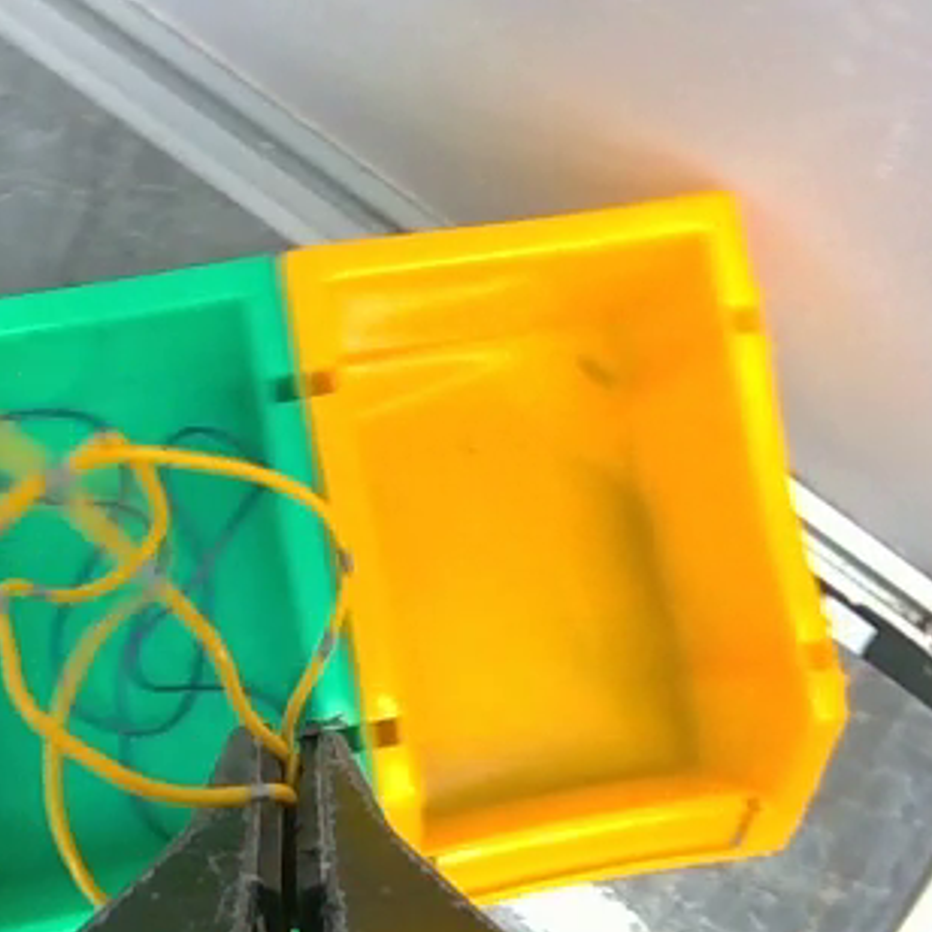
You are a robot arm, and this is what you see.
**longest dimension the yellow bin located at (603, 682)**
~17.9 centimetres

